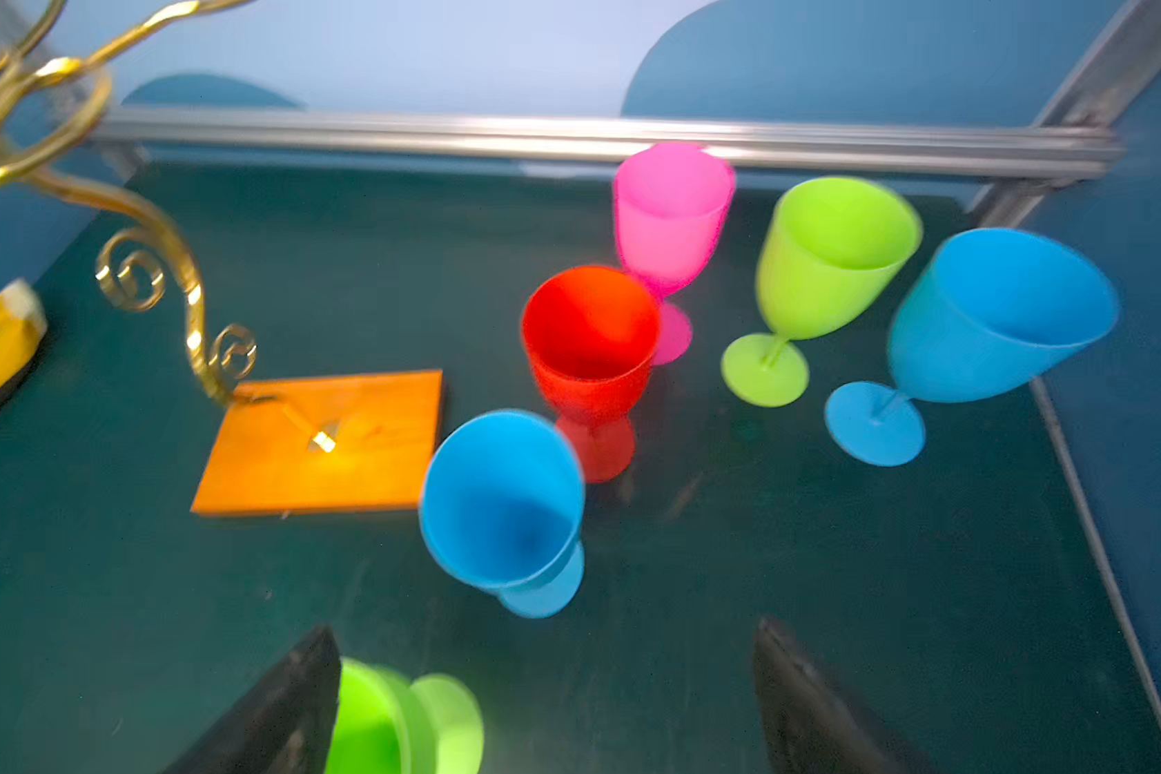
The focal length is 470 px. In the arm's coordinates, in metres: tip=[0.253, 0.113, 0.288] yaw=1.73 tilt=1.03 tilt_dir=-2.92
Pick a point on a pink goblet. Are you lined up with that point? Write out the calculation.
Pink goblet: at (671, 185)
Going straight down, the gripper lands at: (573, 675)
Offset right in the image ≈ 0.100 m
Offset up in the image ≈ 0.314 m
Image right, in the arm's axes = (cos(yaw), sin(yaw)) = (cos(1.73), sin(1.73)) = (-0.159, 0.987)
Image up, in the arm's axes = (-sin(yaw), cos(yaw)) = (-0.987, -0.159)
Move = offset right × image right + offset up × image up = 0.100 × (-0.159, 0.987) + 0.314 × (-0.987, -0.159) = (-0.326, 0.049) m
Target = tip + move = (0.253, 0.113) + (-0.326, 0.049) = (-0.073, 0.162) m
Distance to move = √((-0.326)² + 0.049²) = 0.330 m
Lined up (within 0.02 m)? 0.330 ≥ 0.02, so no
